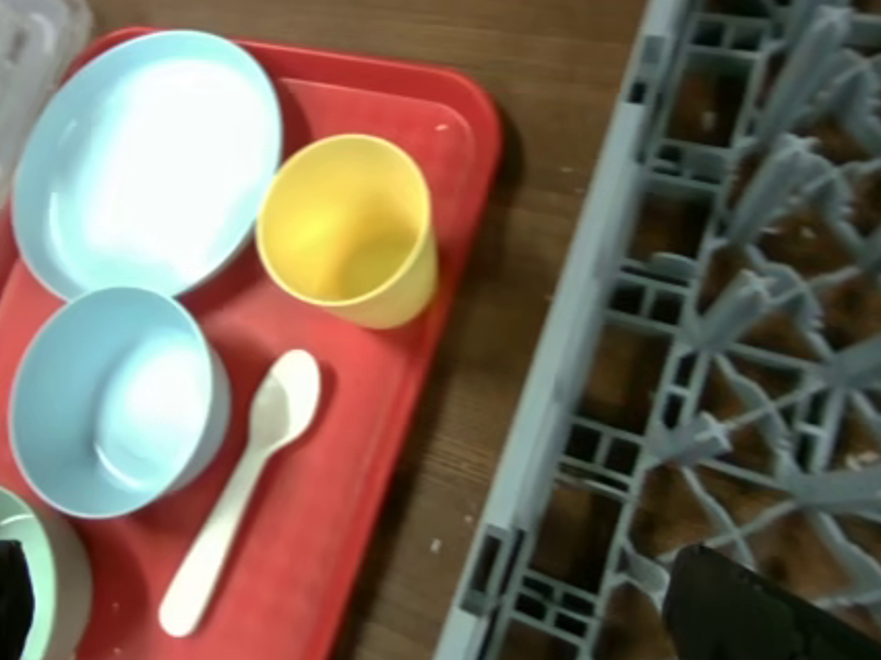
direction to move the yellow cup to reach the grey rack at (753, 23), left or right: right
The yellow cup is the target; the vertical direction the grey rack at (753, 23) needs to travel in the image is down.
